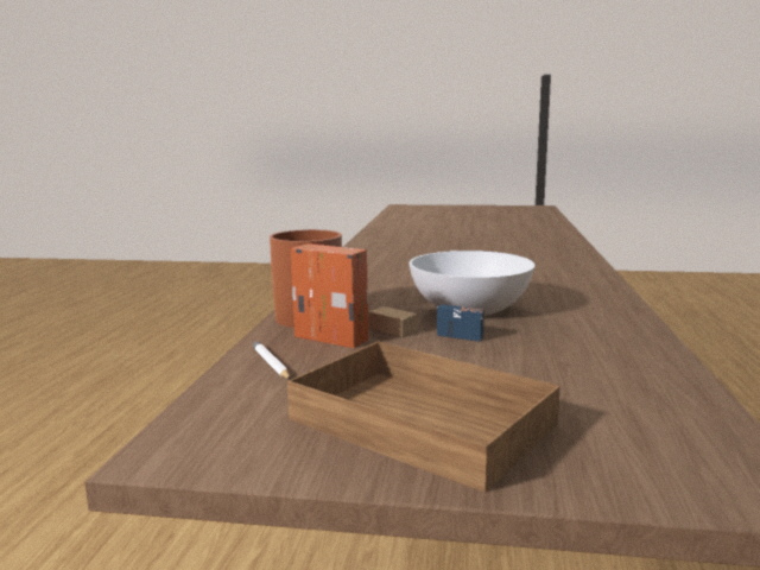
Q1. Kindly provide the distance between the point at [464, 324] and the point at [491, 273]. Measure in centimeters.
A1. 22.6 cm

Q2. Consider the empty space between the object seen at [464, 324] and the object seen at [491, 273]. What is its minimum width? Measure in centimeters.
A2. 3.9 cm

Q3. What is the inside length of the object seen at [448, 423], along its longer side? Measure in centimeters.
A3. 21.2 cm

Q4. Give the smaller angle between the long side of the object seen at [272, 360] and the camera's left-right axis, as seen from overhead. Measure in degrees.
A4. 63°

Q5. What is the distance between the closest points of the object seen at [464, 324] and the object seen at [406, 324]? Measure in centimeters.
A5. 3.1 cm

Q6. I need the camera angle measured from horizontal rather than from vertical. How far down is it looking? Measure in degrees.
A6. 14°

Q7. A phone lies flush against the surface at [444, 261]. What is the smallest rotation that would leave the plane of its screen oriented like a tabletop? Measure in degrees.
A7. 75°

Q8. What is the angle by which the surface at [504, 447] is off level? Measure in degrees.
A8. 90°

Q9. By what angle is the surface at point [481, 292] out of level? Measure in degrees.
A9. 68°

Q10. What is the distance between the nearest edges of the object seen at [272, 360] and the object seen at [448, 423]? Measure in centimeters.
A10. 6.3 cm

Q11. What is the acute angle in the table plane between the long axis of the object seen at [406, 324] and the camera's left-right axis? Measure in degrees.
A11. 40°

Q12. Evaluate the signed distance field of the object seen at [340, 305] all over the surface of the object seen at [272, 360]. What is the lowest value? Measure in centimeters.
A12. 5.9 cm

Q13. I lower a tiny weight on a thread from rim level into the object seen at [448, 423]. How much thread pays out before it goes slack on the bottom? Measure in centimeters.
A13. 3.8 cm

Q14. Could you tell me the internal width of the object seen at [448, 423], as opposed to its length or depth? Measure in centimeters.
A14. 14.0 cm

